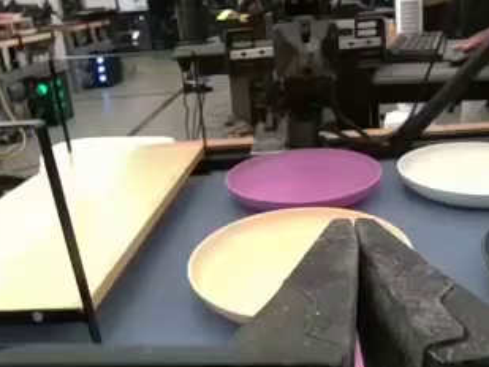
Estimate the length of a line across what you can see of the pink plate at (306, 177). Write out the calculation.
Physical span ≈ 19.6 cm
Edges: (226, 181), (380, 175)
Apparent span = √((380 − 226)² + (181 − 175)²) = 154 px
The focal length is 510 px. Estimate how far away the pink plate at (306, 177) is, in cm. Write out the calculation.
Distance = focal length × physical span / apparent span = 510 × 19.6 / 154 = 64.9 cm
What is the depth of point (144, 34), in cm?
457.5
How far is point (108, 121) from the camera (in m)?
3.498
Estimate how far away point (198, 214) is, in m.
0.619
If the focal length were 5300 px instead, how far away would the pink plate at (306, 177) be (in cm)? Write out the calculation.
Distance = focal length × physical span / apparent span = 5300 × 19.6 / 154 = 674.5 cm
